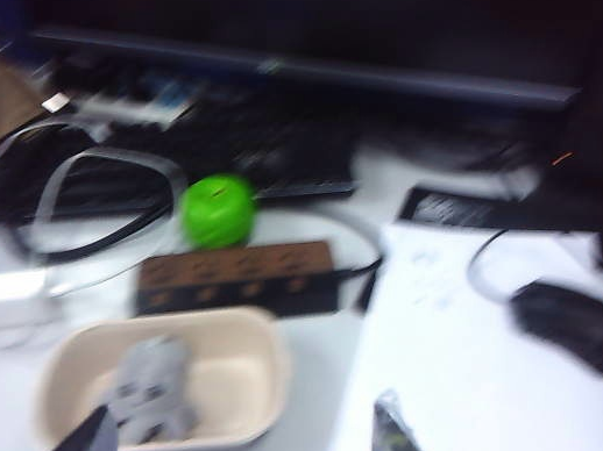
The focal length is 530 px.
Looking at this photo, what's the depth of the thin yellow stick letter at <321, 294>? I'd need a view that shows the thin yellow stick letter, and this one doesn't.
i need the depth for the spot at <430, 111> Approximately 69.1 centimetres.
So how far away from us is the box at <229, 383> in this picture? Approximately 45.9 centimetres.
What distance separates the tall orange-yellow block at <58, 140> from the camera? I can't find the tall orange-yellow block in this picture.
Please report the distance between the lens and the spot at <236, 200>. Approximately 53.3 centimetres.
